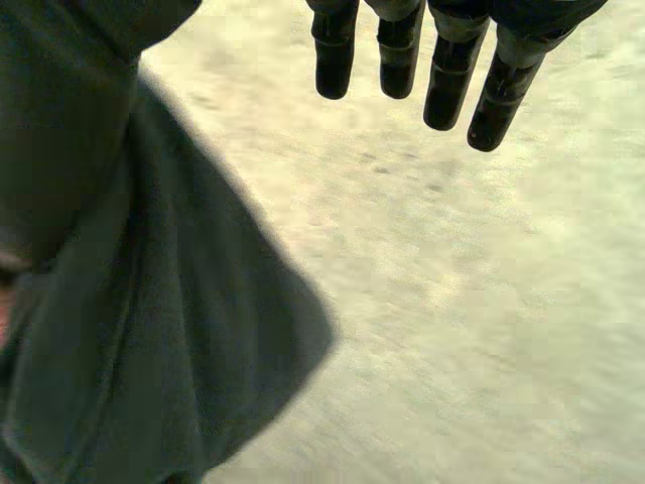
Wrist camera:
viewer distance to pixel (290, 166) (metres): 0.529
dist pixel (440, 306) to pixel (457, 397) (metres): 0.147
pixel (457, 397) distance from lens (metres): 0.582
pixel (440, 306) camera distance (metres): 0.554
